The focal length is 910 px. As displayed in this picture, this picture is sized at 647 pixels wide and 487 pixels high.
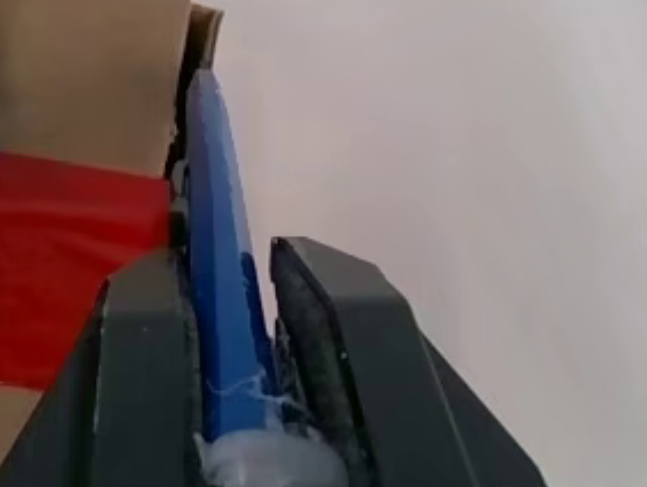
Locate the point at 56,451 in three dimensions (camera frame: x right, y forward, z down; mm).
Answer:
(-19, 62, 15)

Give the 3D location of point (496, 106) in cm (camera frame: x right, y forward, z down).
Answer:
(5.1, 28.3, -4.2)

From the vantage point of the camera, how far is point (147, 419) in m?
0.063

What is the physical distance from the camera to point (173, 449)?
0.062 m

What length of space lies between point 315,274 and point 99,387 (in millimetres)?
24

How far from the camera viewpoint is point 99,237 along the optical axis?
0.532 ft

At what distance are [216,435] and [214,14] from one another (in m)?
0.154

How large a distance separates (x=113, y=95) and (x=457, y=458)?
0.134 m

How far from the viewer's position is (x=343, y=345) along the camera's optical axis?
0.072 metres

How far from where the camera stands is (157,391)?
65 millimetres

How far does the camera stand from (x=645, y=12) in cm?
32.3

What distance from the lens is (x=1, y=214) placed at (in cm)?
15.8

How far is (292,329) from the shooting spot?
0.080 meters

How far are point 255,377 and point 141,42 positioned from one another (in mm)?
135

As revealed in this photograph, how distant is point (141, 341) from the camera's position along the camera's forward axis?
7.0 centimetres

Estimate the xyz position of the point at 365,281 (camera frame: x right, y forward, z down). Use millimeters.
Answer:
(3, 82, 3)
